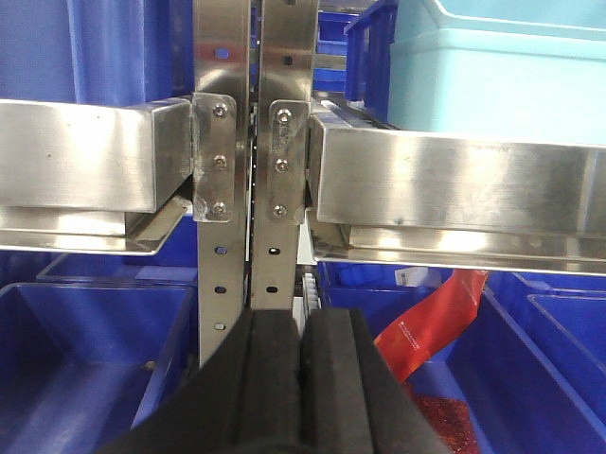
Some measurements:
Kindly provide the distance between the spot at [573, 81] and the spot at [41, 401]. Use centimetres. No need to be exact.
roughly 98 cm
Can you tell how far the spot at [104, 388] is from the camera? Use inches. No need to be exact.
roughly 36 in
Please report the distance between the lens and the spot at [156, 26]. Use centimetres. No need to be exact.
roughly 44 cm
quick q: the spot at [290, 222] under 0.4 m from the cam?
no
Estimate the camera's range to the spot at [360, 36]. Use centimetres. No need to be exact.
roughly 85 cm
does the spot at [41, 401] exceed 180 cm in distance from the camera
no
